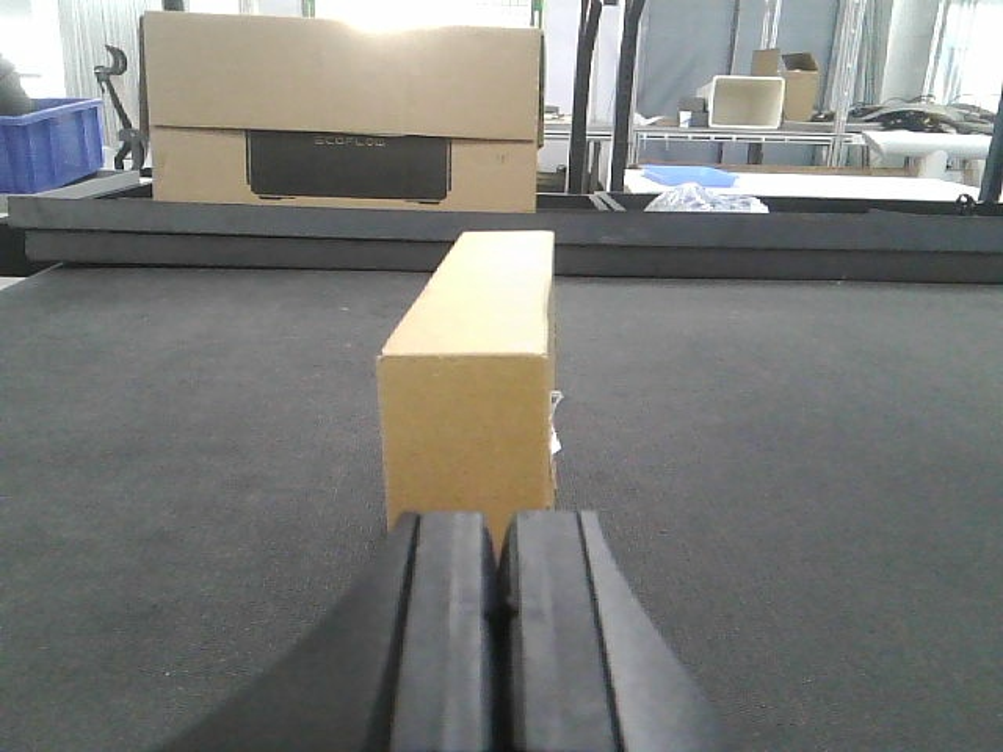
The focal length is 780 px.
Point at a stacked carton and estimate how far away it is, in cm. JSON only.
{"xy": [342, 112], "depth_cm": 95.2}
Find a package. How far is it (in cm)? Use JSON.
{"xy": [470, 378], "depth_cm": 25.5}
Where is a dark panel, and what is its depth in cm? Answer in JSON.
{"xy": [348, 165], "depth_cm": 97.2}
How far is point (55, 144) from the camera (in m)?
1.70
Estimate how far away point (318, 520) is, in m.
0.43
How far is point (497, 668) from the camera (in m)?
0.08
